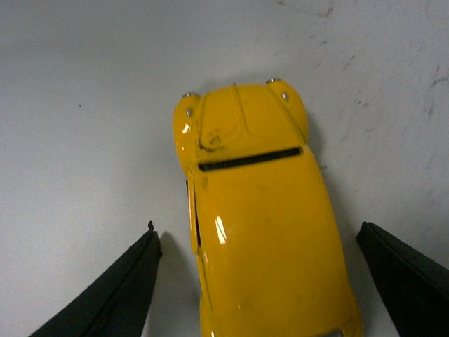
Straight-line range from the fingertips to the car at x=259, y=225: 2.3cm.
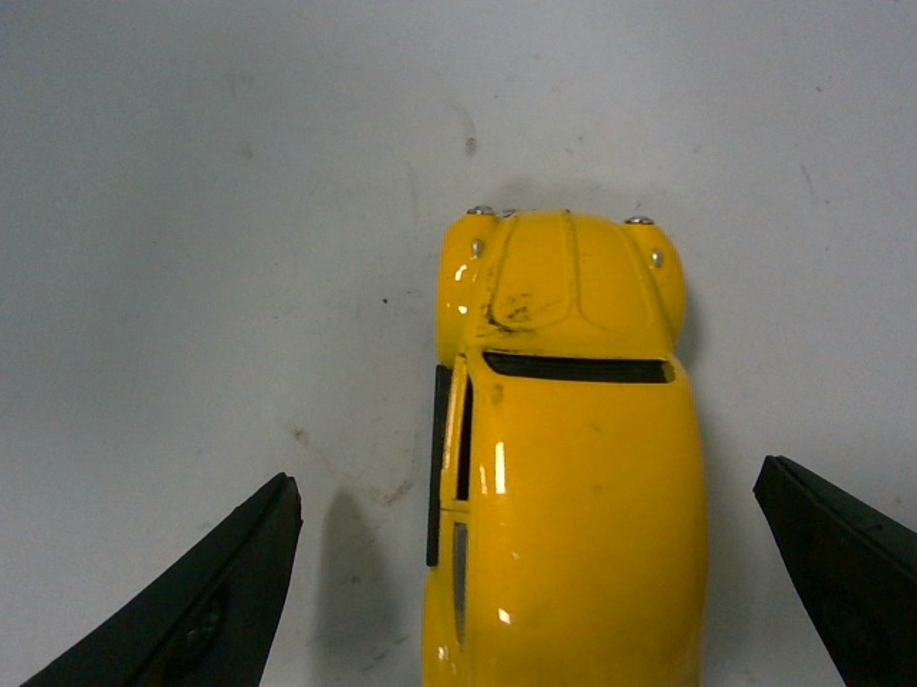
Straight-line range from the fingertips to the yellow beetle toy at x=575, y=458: 2.1cm.
